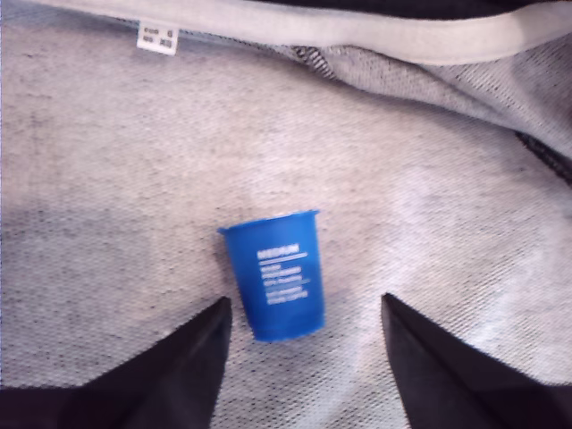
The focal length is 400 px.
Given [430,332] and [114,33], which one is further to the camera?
[114,33]

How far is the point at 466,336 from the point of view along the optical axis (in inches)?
6.01

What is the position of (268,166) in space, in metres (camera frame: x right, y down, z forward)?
(-0.008, -0.017, 0.151)

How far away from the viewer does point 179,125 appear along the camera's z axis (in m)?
0.15

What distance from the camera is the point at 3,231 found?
0.415ft

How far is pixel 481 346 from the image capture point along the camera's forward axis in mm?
153

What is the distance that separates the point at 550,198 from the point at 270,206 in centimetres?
12.3

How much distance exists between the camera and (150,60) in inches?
5.90

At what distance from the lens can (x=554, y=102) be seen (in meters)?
0.15

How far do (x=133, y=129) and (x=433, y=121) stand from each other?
11.9cm

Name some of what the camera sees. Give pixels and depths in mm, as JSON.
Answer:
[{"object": "blue coffee capsule", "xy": [274, 276], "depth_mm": 117}]

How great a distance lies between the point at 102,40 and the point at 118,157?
0.148 feet

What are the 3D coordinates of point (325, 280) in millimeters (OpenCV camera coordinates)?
(13, 24, 146)

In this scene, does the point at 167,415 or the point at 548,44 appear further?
the point at 548,44

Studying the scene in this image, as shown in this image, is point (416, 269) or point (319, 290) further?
point (416, 269)

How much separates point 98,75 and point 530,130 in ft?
0.52

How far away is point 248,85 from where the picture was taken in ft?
0.51

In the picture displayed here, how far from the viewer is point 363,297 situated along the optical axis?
0.15 m
